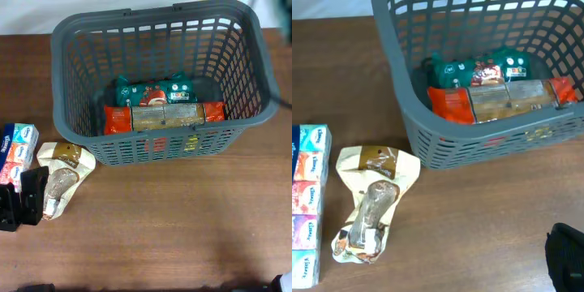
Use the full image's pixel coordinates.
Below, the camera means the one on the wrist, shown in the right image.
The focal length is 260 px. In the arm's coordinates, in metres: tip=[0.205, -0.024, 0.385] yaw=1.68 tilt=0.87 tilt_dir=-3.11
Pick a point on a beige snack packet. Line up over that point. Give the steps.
Beige snack packet: pixel (371, 203)
Where the gripper would land: (397, 256)
Gap right in the image ≈ -0.048 m
Gap up in the image ≈ 0.082 m
Image right, in the arm's axes = (cos(yaw), sin(yaw)) = (cos(1.68), sin(1.68)) = (-0.109, 0.994)
Image up, in the arm's axes = (-sin(yaw), cos(yaw)) = (-0.994, -0.109)
Move = gap right × image right + gap up × image up = -0.048 × (-0.109, 0.994) + 0.082 × (-0.994, -0.109) = (-0.076, -0.057) m
New position = tip + move = (0.205, -0.024) + (-0.076, -0.057) = (0.129, -0.081) m
Length of the move = √((-0.076)² + (-0.057)²) = 0.095 m
Lined up to begin with (within 0.02 m)? 0.095 ≥ 0.02, so no
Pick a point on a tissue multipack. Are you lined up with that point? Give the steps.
Tissue multipack: pixel (302, 203)
Where the gripper would land: (397, 256)
Gap right in the image ≈ -0.157 m
Gap up in the image ≈ 0.076 m
Image right, in the arm's axes = (cos(yaw), sin(yaw)) = (cos(1.68), sin(1.68)) = (-0.109, 0.994)
Image up, in the arm's axes = (-sin(yaw), cos(yaw)) = (-0.994, -0.109)
Move = gap right × image right + gap up × image up = -0.157 × (-0.109, 0.994) + 0.076 × (-0.994, -0.109) = (-0.058, -0.164) m
New position = tip + move = (0.205, -0.024) + (-0.058, -0.164) = (0.147, -0.188) m
Length of the move = √((-0.058)² + (-0.164)²) = 0.174 m
Lined up (within 0.02 m)? 0.174 ≥ 0.02, so no
